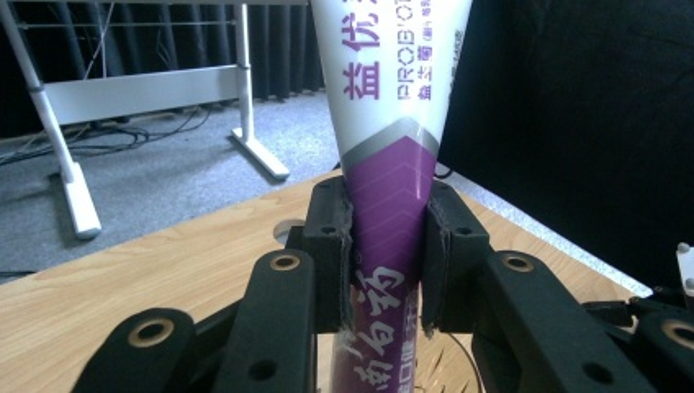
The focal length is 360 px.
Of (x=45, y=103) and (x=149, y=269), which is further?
(x=45, y=103)

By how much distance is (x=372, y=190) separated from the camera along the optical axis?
8.7 cm

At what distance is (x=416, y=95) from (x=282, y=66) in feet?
7.350

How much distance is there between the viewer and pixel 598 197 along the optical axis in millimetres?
1083

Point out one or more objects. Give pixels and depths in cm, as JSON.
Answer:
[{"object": "tube", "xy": [387, 203], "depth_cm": 8.7}]

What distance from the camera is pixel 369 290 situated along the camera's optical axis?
0.092 meters

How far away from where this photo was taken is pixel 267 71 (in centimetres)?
211.2

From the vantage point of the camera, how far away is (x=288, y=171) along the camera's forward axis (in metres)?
1.587

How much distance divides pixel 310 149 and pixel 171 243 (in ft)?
4.665

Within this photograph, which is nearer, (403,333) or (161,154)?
(403,333)

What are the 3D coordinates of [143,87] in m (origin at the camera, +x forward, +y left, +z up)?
(1.370, 0.791, 0.424)

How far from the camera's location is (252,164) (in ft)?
5.286

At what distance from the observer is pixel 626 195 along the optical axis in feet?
3.388

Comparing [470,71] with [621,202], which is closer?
[621,202]

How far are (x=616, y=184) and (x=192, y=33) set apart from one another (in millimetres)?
1820

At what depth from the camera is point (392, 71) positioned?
7.9cm

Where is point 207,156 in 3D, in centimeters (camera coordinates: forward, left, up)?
(163.4, 64.5, 18.7)

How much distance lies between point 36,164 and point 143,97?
550mm
